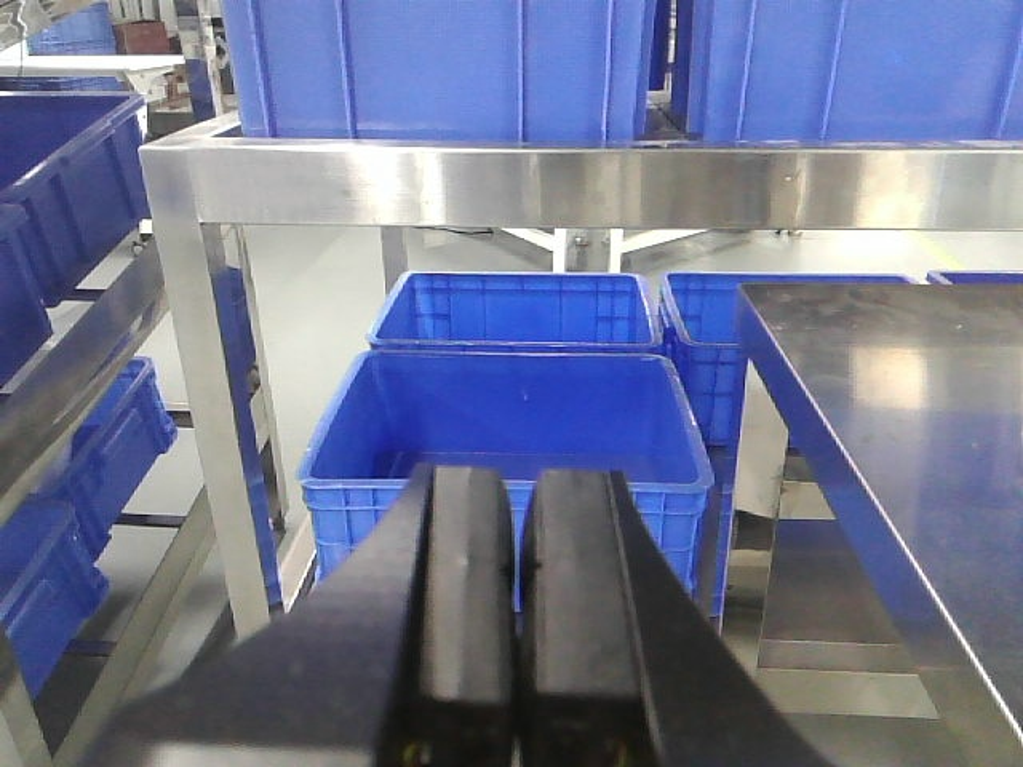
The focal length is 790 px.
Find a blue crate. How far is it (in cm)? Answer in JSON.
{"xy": [445, 312], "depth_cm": 128.1}
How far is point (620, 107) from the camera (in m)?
0.604
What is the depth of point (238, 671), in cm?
6.6
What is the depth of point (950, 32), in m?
0.603
